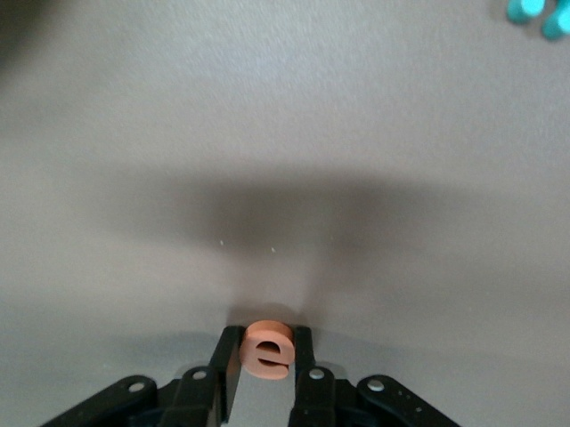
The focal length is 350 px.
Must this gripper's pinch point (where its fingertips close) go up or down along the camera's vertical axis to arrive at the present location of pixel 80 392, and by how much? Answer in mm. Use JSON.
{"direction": "down", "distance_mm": 22}

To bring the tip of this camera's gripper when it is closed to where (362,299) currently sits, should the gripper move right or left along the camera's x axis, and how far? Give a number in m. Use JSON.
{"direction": "right", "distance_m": 0.042}

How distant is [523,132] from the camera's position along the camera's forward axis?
5.10 inches

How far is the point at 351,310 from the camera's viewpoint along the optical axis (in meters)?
0.151

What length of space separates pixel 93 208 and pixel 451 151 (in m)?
0.143

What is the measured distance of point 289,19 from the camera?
12.0 centimetres

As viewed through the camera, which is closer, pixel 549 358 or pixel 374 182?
pixel 374 182

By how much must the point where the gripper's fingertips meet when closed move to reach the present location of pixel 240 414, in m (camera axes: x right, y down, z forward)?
(-0.013, 0.034, 0.003)

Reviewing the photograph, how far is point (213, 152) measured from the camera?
0.133 meters

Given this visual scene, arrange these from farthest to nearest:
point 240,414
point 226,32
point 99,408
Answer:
point 240,414
point 226,32
point 99,408

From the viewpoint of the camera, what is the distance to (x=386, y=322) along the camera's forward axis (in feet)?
0.500

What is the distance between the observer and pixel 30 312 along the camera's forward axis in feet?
0.499

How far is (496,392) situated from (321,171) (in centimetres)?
13.6

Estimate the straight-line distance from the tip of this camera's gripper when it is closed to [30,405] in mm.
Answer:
117

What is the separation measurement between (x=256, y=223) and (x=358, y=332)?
6.7cm

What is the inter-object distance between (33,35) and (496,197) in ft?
0.596

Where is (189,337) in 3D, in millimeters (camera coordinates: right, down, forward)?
(-44, 54, 155)

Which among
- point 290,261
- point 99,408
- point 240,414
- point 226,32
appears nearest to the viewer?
point 99,408

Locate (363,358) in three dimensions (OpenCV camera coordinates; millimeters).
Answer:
(35, 65, 158)

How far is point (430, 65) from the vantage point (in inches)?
4.86

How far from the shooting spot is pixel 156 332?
0.154 meters

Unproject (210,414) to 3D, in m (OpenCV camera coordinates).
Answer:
(-0.021, 0.053, 0.092)

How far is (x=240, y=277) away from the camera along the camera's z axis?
0.482 feet

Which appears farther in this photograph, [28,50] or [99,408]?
[28,50]

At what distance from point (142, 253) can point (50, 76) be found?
0.074 m

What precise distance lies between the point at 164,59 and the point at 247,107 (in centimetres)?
3.4

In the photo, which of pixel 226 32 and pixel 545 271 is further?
pixel 545 271
